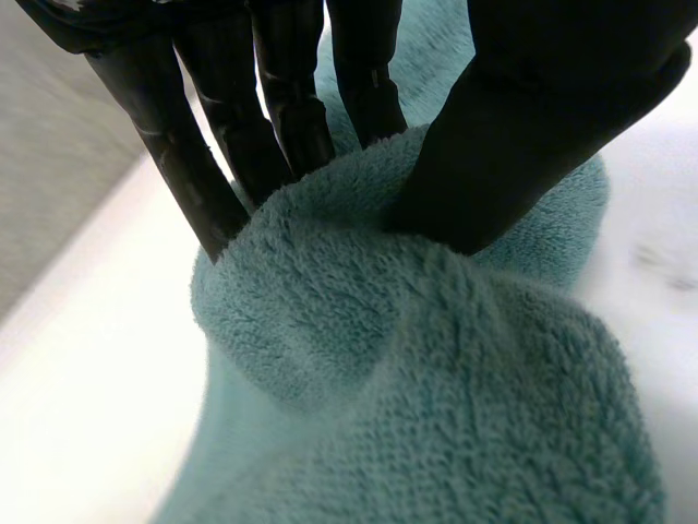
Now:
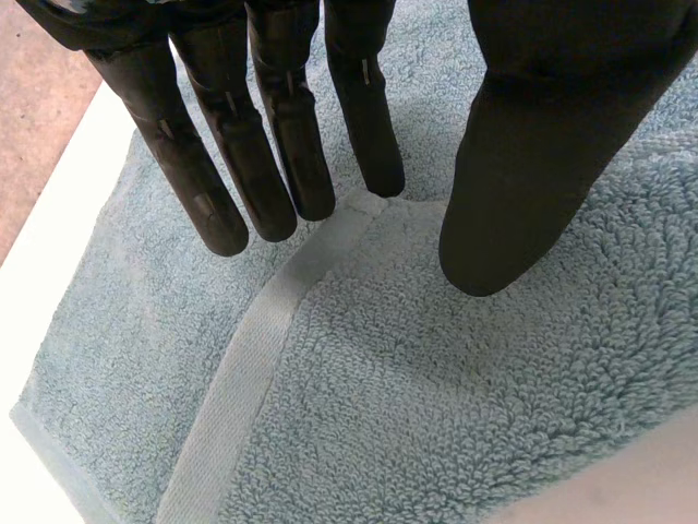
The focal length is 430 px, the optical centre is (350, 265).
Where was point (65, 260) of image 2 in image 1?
[28, 361]
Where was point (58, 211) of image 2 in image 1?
[41, 307]
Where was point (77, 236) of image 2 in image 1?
[45, 341]
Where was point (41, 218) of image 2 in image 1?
[28, 308]
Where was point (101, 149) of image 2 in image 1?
[90, 260]
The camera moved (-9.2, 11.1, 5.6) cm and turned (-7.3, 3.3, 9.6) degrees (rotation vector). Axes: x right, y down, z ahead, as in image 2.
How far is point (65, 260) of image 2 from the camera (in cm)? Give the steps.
Same point in image 1: (28, 361)
Lens distortion: small
With the camera's turn undone = (28, 361) rotated by (7.3, -3.3, -9.6) degrees = (14, 363)
Shift in y = 363 − 260 = 103 px
Pixels from centre = 363 − 265 = 98 px
Depth = (focal length × move down − pixels from centre × move ahead) ÷ shift = (430 × 11.1 − 98 × 5.6) ÷ 103 = (4773 − 548.8) ÷ 103 = 4224.2 ÷ 103 = 41.0 cm
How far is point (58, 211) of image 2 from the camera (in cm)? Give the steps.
Same point in image 1: (41, 307)
Lens distortion: small
With the camera's turn undone = (41, 307) rotated by (7.3, -3.3, -9.6) degrees = (13, 308)
Shift in y = 308 − 211 = 97 px
Pixels from centre = 308 − 265 = 43 px
Depth = (focal length × move down − pixels from centre × move ahead) ÷ shift = (430 × 11.1 − 43 × 5.6) ÷ 97 = (4773 − 240.8) ÷ 97 = 4532.2 ÷ 97 = 46.7 cm
